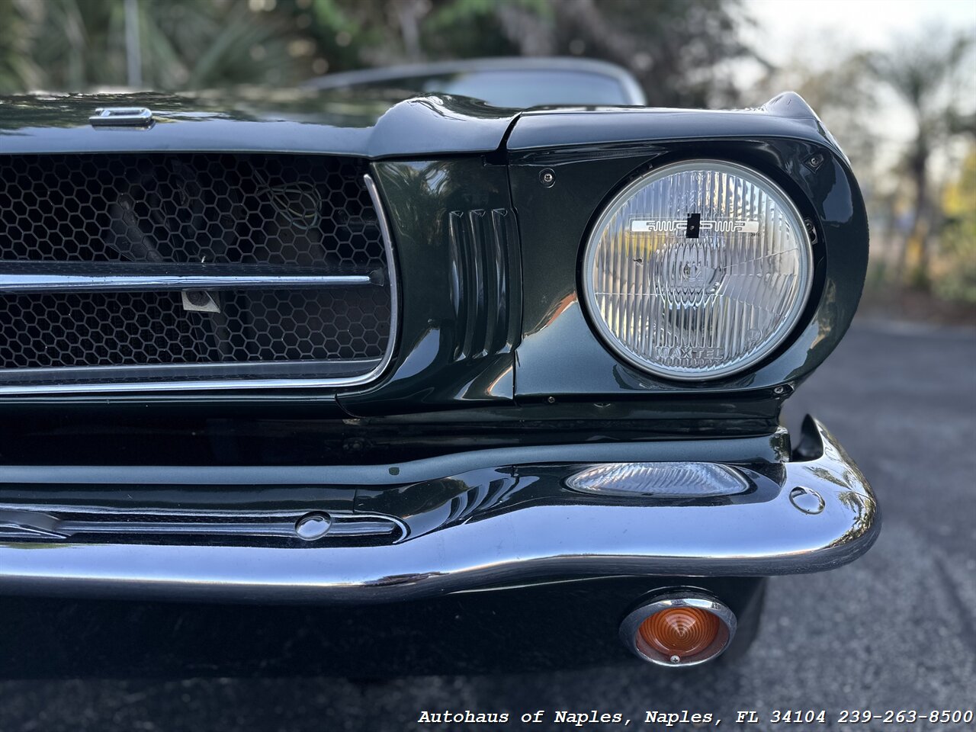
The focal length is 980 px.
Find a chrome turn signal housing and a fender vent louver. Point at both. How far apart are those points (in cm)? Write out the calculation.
Chrome turn signal housing: at (679, 630), depth ≈ 74.2 cm
Fender vent louver: at (481, 279), depth ≈ 76.4 cm
Difference across the image ≈ 30.5 cm
Depth difference = 76.4 − 74.2 = 2.2 cm
Straight-line distance = √(difference across the image² + depth difference²) = √(30.5² + 2.2²) = 30.6 cm
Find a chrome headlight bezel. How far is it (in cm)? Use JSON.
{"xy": [765, 341], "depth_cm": 78.0}
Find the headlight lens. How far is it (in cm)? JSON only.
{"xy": [697, 269], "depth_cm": 76.9}
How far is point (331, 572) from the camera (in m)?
0.699
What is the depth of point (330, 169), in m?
0.771
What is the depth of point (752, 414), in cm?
80.7
